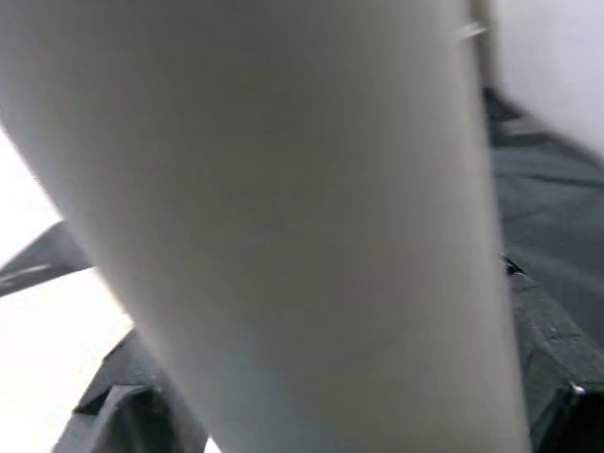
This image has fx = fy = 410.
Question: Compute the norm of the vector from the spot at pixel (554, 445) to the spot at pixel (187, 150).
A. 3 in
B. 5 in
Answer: A

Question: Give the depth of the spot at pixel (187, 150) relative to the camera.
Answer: 2 in

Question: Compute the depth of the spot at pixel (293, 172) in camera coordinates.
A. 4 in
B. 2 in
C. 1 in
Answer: B

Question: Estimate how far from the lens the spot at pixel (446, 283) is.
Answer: 2 in

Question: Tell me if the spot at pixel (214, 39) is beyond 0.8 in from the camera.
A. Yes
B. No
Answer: A

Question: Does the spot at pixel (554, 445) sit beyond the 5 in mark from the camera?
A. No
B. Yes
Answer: A

